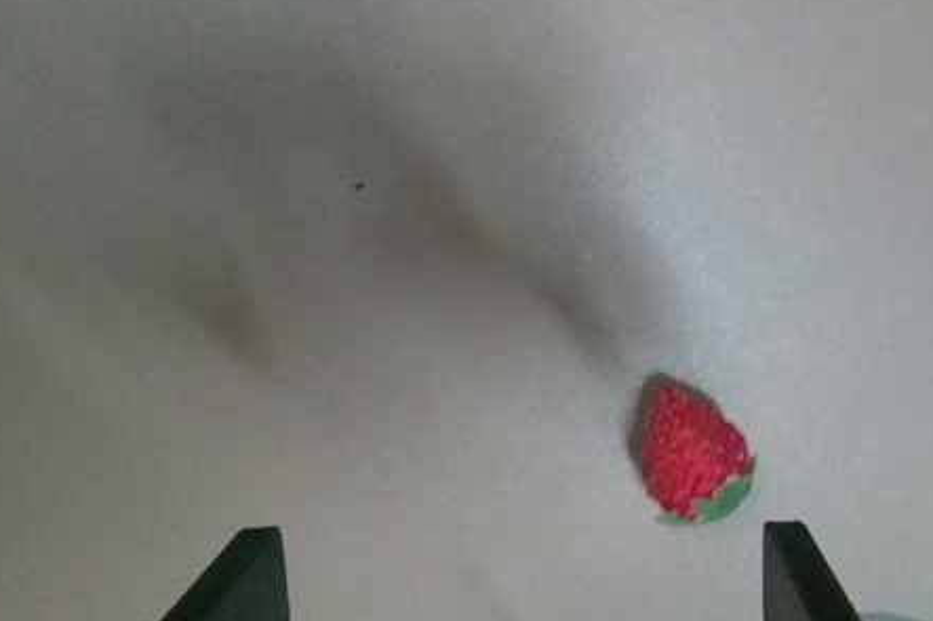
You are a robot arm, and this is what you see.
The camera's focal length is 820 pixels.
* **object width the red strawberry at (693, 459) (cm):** 3.0
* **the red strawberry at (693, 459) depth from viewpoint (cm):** 21.5
